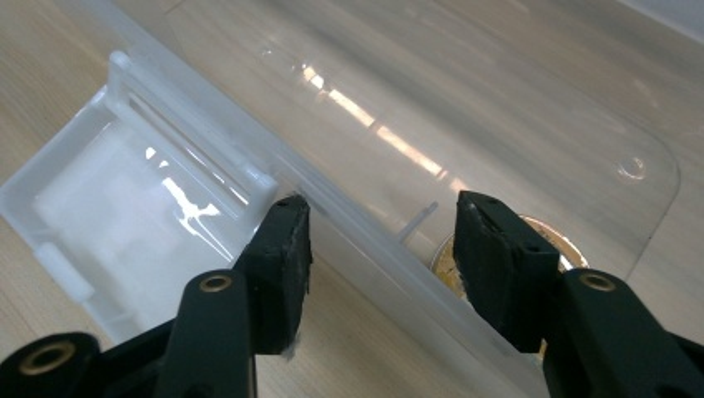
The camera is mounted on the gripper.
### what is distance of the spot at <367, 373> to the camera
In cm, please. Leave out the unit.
16

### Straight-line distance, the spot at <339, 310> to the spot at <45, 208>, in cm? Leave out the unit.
16

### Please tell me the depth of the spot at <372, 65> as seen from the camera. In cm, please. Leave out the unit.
22

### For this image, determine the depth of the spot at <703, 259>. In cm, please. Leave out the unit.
18

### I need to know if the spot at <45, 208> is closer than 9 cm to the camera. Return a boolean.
False

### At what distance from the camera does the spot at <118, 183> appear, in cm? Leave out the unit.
19

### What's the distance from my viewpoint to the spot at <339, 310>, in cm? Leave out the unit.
17

